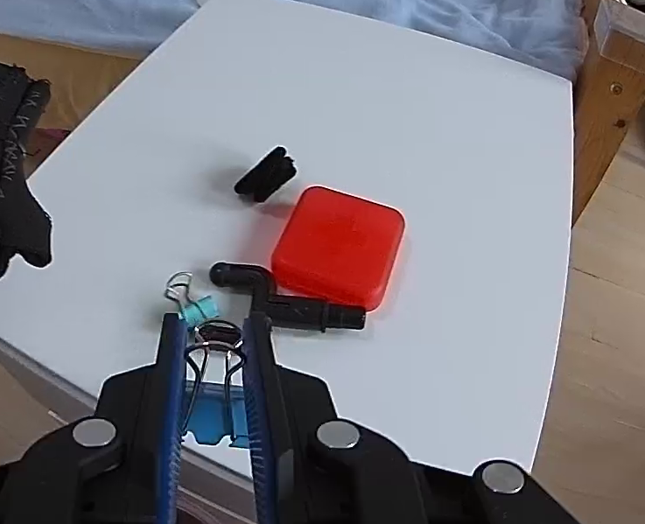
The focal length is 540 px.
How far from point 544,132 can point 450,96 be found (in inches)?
3.14

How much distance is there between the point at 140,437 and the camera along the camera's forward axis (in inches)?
3.00

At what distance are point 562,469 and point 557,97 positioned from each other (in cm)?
56.0

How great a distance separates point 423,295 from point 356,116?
147 millimetres

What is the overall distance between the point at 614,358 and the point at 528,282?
664 millimetres

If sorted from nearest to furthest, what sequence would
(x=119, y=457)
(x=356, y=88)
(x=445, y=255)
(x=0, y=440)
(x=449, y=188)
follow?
(x=119, y=457) < (x=445, y=255) < (x=449, y=188) < (x=356, y=88) < (x=0, y=440)

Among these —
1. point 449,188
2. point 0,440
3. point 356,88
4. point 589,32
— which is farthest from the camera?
point 0,440

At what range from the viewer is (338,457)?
0.074 m

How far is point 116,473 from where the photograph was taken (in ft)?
0.227

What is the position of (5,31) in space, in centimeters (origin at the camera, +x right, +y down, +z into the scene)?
(-44.4, -32.7, 62.0)

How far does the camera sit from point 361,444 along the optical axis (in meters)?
0.077

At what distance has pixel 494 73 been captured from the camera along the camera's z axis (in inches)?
16.49

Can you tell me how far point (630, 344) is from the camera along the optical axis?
835 millimetres

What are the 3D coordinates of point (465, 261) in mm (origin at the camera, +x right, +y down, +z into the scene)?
(84, 1, 310)

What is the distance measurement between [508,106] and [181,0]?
40.6 cm

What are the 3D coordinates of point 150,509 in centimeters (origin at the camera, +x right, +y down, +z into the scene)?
(-2.1, 3.3, 6.3)

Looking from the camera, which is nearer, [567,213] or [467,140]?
[567,213]

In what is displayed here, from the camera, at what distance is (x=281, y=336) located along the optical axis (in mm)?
274

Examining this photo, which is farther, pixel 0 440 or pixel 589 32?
pixel 0 440

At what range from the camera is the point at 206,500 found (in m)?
0.423

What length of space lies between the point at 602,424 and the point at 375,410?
2.246 ft

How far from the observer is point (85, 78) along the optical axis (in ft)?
2.145

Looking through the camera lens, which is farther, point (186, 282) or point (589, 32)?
point (589, 32)
